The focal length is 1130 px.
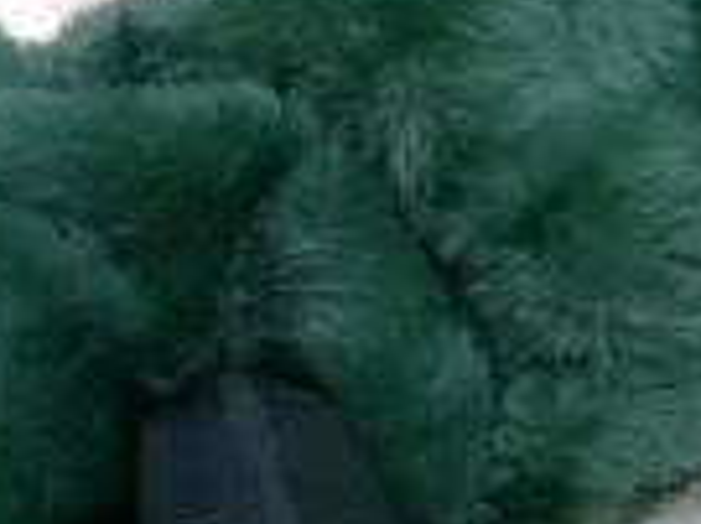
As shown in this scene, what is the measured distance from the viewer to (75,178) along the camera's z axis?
0.08m

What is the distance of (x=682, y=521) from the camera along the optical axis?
12.0cm

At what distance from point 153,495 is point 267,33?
0.117 ft

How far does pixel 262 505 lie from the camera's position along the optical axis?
76 mm

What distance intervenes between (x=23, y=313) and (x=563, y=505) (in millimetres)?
40

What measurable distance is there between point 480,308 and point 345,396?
0.042ft

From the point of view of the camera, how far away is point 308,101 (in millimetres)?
87

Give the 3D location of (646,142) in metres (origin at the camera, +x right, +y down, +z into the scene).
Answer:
(0.023, -0.009, 0.098)

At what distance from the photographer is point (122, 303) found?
82 millimetres

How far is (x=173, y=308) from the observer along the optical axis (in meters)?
0.09

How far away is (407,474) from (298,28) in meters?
0.03

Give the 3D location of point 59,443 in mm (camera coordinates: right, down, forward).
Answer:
(-21, 13, 79)

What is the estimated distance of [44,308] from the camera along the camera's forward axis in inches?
3.07

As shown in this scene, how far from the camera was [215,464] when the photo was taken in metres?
0.08

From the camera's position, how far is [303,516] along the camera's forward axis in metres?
0.07

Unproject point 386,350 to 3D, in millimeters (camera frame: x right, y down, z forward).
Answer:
(2, 7, 84)

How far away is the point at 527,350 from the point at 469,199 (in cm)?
1.3
